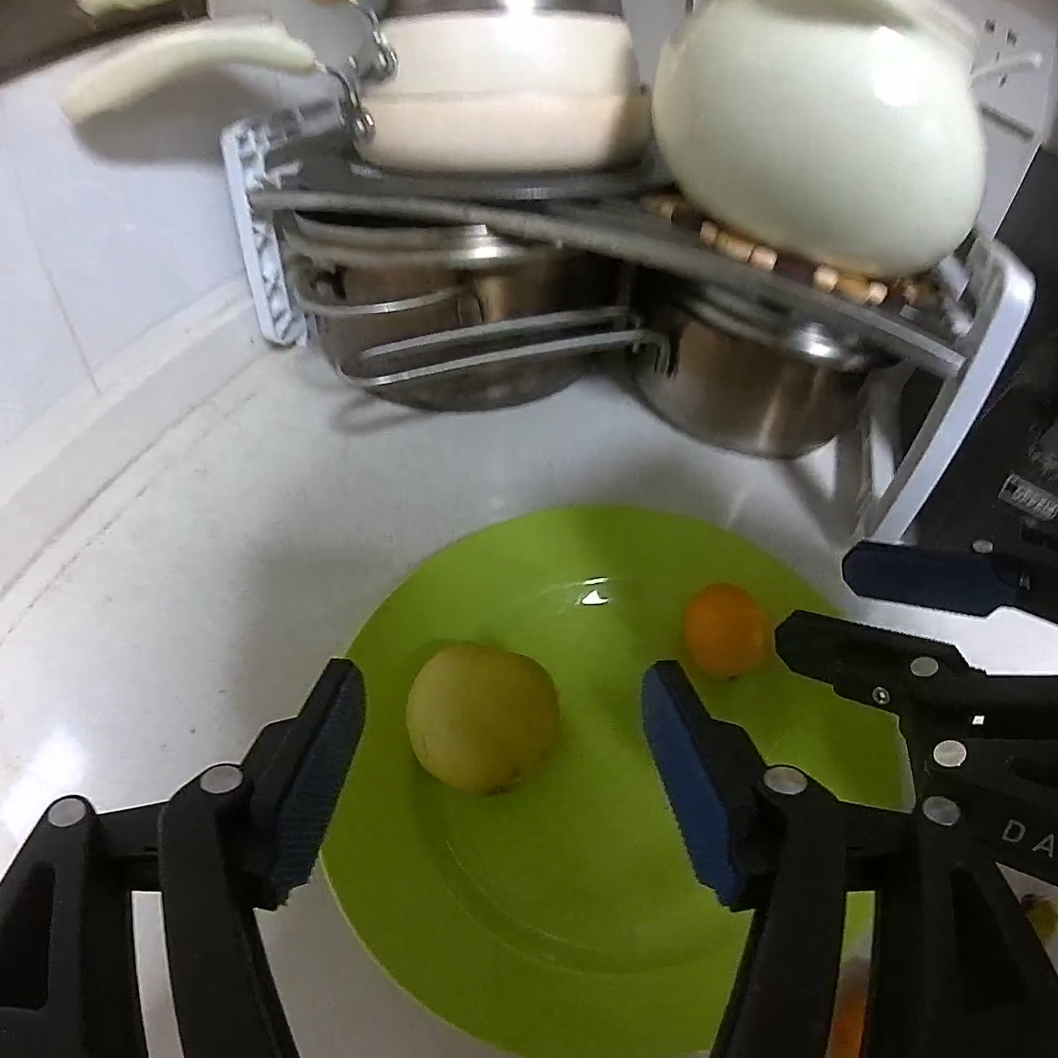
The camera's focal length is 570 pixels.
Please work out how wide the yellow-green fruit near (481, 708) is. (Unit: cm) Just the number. 4.6
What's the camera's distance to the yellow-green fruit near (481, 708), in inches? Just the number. 6.3
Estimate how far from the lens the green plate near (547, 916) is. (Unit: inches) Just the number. 6.0
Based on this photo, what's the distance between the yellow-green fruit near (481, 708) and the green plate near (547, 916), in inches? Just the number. 3.0
